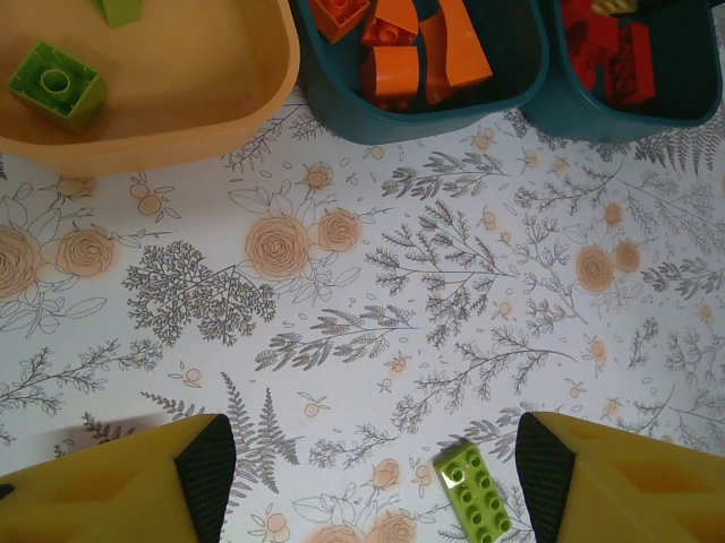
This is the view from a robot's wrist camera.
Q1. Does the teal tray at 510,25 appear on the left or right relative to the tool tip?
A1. It's right for the teal tray at 510,25.

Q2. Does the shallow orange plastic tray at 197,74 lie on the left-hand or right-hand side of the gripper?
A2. Left!

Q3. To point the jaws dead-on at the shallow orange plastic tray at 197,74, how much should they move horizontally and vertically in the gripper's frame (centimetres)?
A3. The gripper should go 10.7cm to the left and 6.4cm up.

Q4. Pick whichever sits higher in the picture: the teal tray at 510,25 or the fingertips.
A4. The teal tray at 510,25 is higher in the picture.

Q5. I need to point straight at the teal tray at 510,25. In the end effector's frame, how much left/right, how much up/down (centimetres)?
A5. The sideways and vertical offset from the gripper's axis to the teal tray at 510,25 is 9.9cm to the right and 9.4cm up.

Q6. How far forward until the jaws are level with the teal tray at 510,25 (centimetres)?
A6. Roughly 28.4cm ahead of the tips.

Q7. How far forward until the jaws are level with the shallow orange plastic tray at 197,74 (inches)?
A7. Approximately 9.0in.

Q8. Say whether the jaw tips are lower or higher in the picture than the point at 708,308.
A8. In the picture, the jaw tips appear lower than the point at 708,308.

